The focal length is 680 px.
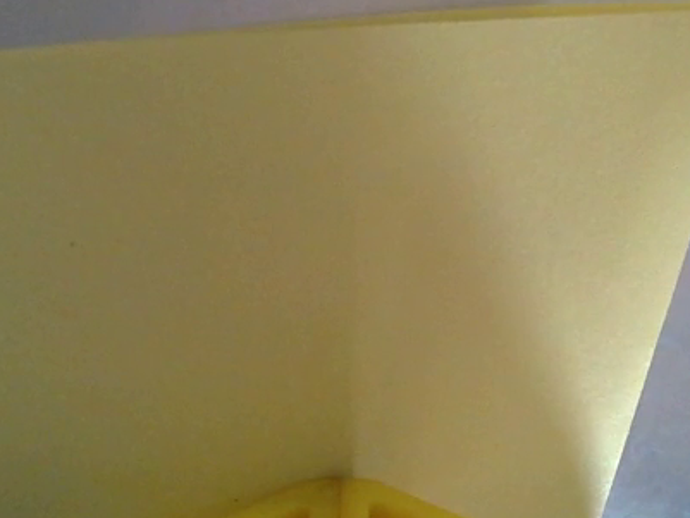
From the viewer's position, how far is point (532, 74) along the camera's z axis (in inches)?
2.85

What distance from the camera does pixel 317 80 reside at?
0.207 feet

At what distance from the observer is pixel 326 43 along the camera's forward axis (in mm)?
62

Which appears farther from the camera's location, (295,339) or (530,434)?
(530,434)

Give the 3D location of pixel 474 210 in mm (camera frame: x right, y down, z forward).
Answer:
(15, -5, 77)

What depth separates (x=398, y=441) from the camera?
9.0 centimetres

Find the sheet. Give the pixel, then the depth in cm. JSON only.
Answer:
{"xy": [207, 248], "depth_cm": 6.6}

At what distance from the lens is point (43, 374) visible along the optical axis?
0.07 meters

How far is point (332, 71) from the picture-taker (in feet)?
0.21

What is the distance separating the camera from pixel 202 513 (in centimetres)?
8.3

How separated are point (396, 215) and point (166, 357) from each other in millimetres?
29

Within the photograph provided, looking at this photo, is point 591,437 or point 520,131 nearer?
point 520,131

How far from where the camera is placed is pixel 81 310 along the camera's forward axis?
64 millimetres

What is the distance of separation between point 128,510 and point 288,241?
0.04 metres

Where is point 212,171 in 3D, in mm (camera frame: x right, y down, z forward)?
(-12, -8, 63)

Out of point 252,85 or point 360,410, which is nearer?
point 252,85

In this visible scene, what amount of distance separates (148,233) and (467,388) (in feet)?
0.16
